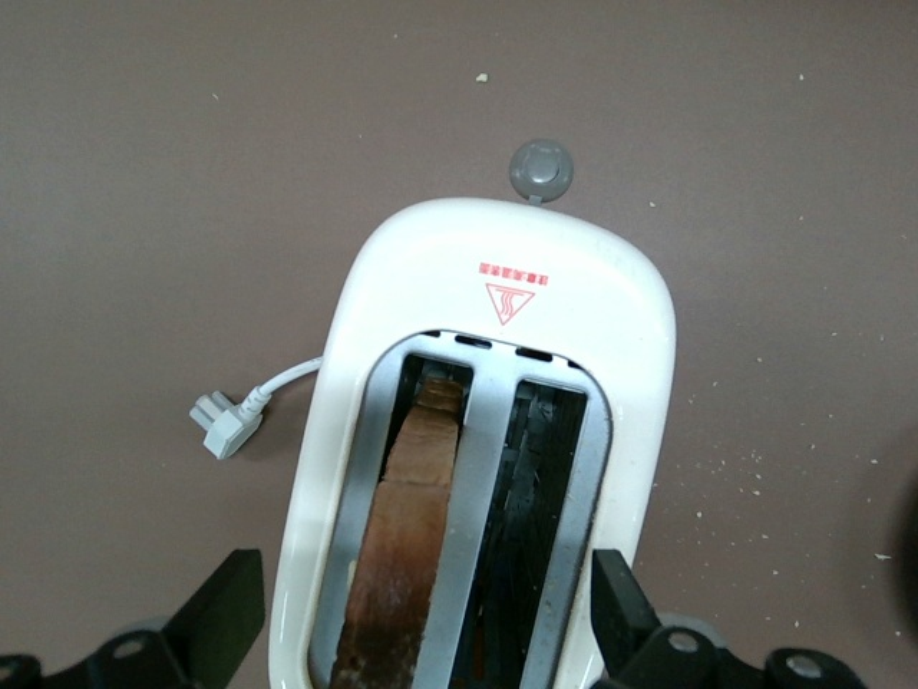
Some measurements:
Q: find the forward offset of the toaster located at x=618, y=310 from the fingertips along the gripper's pointing direction
Give it in cm.
A: 3.4cm
Q: find the forward offset of the loose plug located at x=221, y=422 from the fingertips along the gripper's pointing direction
Give it in cm.
A: 17.5cm
Q: Which way is the toaster located at x=618, y=310 from the gripper, left or right?
A: right
Q: How far left or right should I steer the arm to line up with the loose plug located at x=221, y=422? Give it in cm.
A: 13.8cm left
